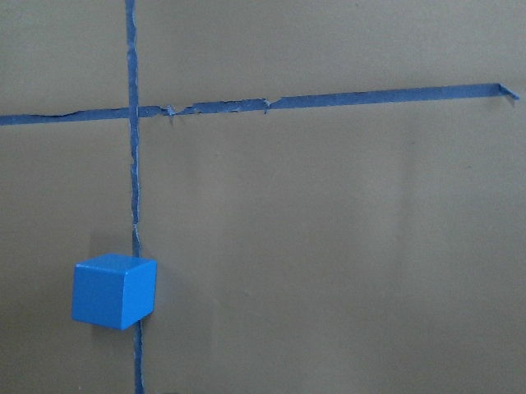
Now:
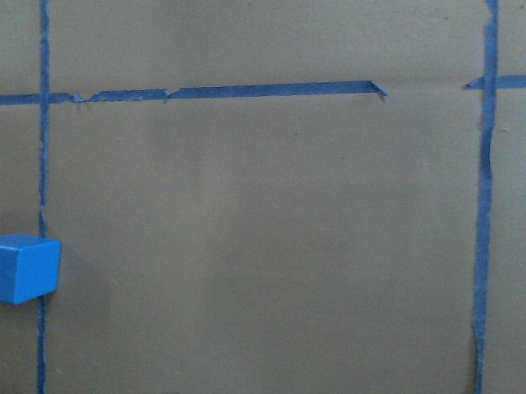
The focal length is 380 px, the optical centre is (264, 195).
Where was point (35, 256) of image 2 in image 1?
[138, 278]
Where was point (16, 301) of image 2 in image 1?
[122, 326]
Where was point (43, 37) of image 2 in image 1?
[131, 48]
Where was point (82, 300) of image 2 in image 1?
[181, 321]
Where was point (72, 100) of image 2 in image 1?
[164, 113]
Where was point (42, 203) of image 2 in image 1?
[135, 222]
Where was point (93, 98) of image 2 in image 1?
[187, 111]
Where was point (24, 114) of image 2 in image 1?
[112, 129]
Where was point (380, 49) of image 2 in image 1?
[509, 49]
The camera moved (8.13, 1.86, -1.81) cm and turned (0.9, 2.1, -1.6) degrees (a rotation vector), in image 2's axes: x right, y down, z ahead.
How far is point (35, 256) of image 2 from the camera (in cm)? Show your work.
Same point in image 1: (138, 278)
Lens distortion: small
Without the rotation = (138, 278) rotated by (-0.9, -2.1, 1.6) degrees = (119, 282)
Parallax in x = 119 − 35 = 84 px
Pixels from centre = 119 − 264 = -145 px
Depth = (focal length × move right − pixels from centre × move ahead) / parallax = (380 × 8.13 − (-145) × (-1.81)) / 84 = (3089.4 − 262.45) / 84 = 2826.95 / 84 = 33.7 cm
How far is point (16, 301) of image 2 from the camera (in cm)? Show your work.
Same point in image 1: (122, 326)
Lens distortion: small
Without the rotation = (122, 326) rotated by (-0.9, -2.1, 1.6) degrees = (101, 330)
Parallax in x = 101 − 16 = 85 px
Pixels from centre = 101 − 264 = -163 px
Depth = (focal length × move right − pixels from centre × move ahead) / parallax = (380 × 8.13 − (-163) × (-1.81)) / 85 = (3089.4 − 295.03) / 85 = 2794.37 / 85 = 32.9 cm
